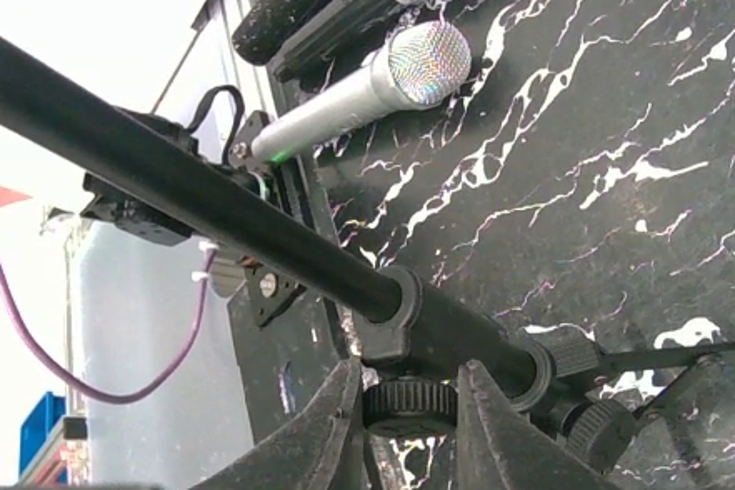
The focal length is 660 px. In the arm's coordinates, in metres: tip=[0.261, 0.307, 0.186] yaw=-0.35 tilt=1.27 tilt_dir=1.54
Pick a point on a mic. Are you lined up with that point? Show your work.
Mic: at (425, 60)
Spot straight below the gripper: (424, 376)
Offset right in the image ≈ -0.125 m
Offset up in the image ≈ 0.205 m
Image right, in the arm's axes = (cos(yaw), sin(yaw)) = (cos(-0.35), sin(-0.35)) = (0.939, -0.343)
Image up, in the arm's axes = (-sin(yaw), cos(yaw)) = (0.343, 0.939)
Move = offset right × image right + offset up × image up = -0.125 × (0.939, -0.343) + 0.205 × (0.343, 0.939) = (-0.047, 0.235) m
Target = tip + move = (0.261, 0.307) + (-0.047, 0.235) = (0.214, 0.542) m
Distance to move = √((-0.047)² + 0.235²) = 0.240 m
Lined up (within 0.02 m)? 0.240 ≥ 0.02, so no
